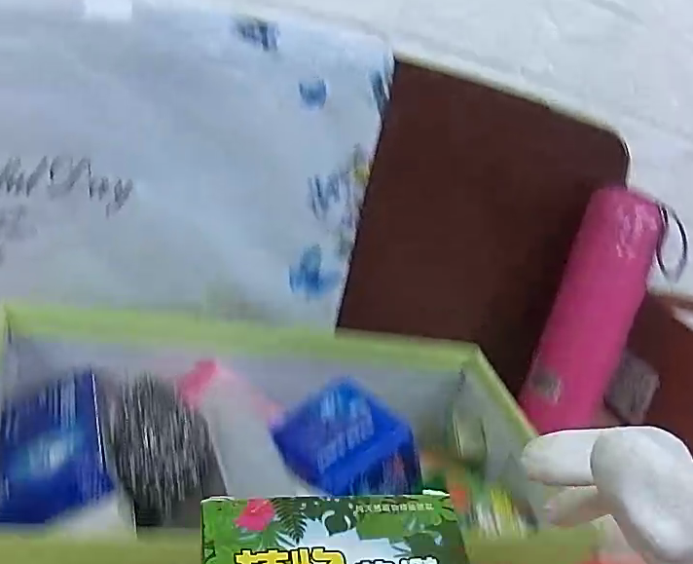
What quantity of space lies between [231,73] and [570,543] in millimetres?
335

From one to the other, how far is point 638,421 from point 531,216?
7.81 inches

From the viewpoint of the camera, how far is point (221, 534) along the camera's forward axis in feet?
0.454

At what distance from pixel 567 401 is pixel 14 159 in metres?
0.424

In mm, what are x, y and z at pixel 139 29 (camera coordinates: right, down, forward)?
(-125, -159, 416)

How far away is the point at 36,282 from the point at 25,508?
0.223m

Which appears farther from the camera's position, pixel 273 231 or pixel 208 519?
pixel 273 231

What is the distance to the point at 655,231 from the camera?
1.665 feet

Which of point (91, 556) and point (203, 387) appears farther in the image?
point (203, 387)

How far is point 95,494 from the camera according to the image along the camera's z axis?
274 millimetres

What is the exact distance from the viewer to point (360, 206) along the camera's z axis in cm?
50.1

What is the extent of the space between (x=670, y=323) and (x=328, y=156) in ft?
1.009

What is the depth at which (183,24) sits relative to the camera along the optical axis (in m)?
0.424

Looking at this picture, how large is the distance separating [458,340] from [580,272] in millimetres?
111

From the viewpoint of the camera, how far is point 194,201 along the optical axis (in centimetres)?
46.6

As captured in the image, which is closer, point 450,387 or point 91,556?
point 91,556

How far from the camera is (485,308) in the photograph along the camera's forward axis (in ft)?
1.842

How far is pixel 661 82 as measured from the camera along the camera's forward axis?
549 mm

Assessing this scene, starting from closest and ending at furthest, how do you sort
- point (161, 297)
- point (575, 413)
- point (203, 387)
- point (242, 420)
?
point (242, 420) < point (203, 387) < point (161, 297) < point (575, 413)

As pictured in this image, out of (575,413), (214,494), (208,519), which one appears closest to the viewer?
(208,519)

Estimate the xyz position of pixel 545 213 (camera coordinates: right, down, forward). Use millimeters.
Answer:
(152, -55, 544)

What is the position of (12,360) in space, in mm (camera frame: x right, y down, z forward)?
(-176, 36, 352)

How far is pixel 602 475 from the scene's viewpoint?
173mm
